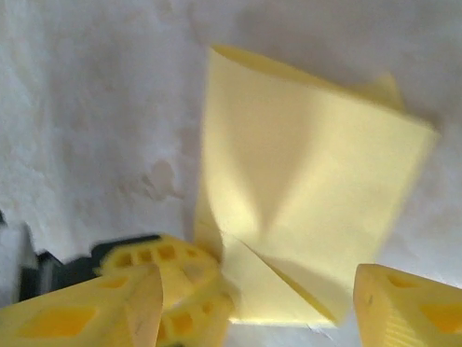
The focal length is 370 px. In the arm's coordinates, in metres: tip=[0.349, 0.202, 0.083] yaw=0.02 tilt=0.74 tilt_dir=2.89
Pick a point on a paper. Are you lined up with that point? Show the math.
Paper: at (313, 160)
Where the gripper would land, going straight down: (375, 197)
Gap right in the picture ~ -0.029 m
Gap up in the picture ~ 0.010 m
Picture right, in the arm's axes = (cos(yaw), sin(yaw)) = (cos(0.02), sin(0.02)) = (1.000, 0.020)
Picture up, in the arm's axes = (-sin(yaw), cos(yaw)) = (-0.020, 1.000)
Move = gap right * picture right + gap up * picture up = -0.029 * (1.000, 0.020) + 0.010 * (-0.020, 1.000) = (-0.029, 0.009) m
New position = tip + move = (0.349, 0.202) + (-0.029, 0.009) = (0.320, 0.211) m
Distance to move = sqrt((-0.029)**2 + 0.009**2) = 0.030 m
Lined up (within 0.02 m)? 0.030 >= 0.02, so no
